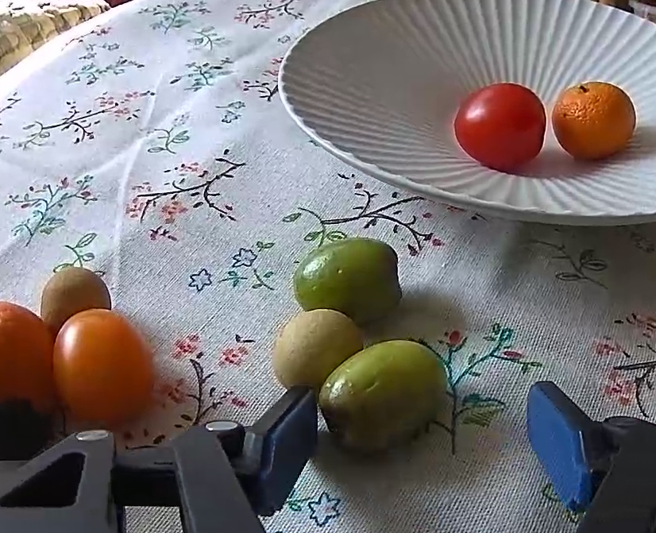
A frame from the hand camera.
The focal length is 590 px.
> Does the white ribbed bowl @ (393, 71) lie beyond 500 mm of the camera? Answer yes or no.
no
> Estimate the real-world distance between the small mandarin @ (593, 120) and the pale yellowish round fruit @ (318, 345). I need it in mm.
142 mm or so.
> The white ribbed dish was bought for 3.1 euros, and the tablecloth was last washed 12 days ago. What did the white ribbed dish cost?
The white ribbed dish cost 3.1 euros.
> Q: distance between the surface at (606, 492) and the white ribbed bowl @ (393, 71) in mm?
Roughly 233 mm in a straight line.
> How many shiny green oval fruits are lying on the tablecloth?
Two green ones
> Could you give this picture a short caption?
A gripper reaches toward small colourful fruits on a flowery tablecloth beside a white ribbed dish.
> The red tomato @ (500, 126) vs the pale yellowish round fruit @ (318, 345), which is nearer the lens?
The pale yellowish round fruit, it seems.
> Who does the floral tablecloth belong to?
The photo doesn't show who owns the tablecloth, so I can't tell.
